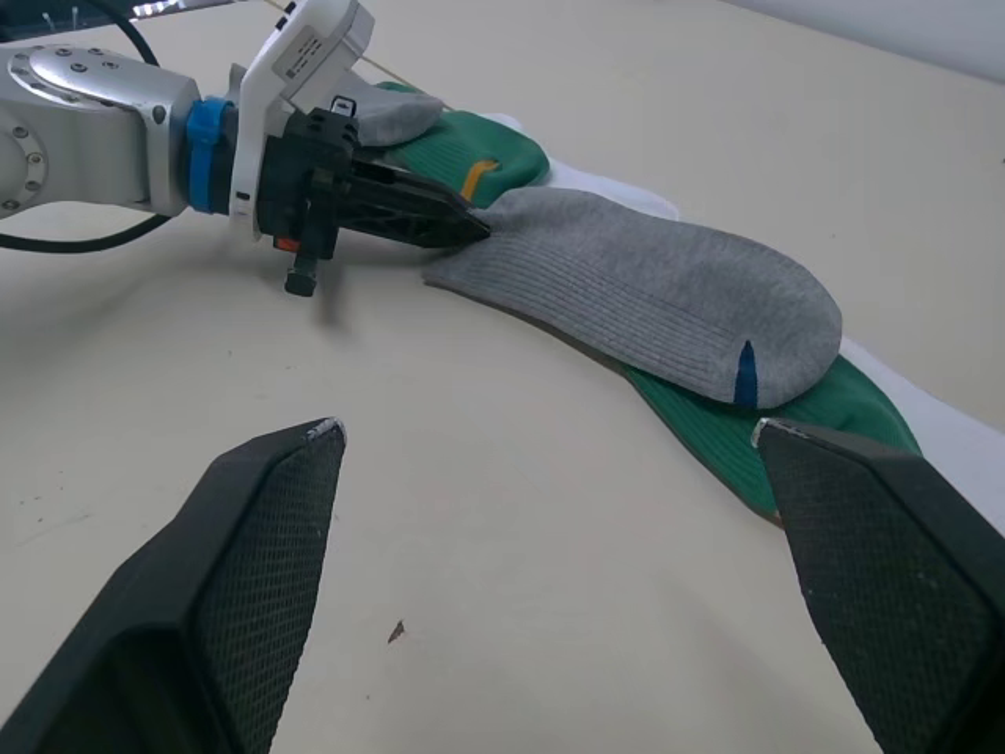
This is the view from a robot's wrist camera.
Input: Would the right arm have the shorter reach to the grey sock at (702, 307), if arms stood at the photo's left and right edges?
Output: yes
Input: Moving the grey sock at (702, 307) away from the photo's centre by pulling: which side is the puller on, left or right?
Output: right
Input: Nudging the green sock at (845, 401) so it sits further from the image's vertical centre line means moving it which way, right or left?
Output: right
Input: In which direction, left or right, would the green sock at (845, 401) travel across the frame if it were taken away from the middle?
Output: right
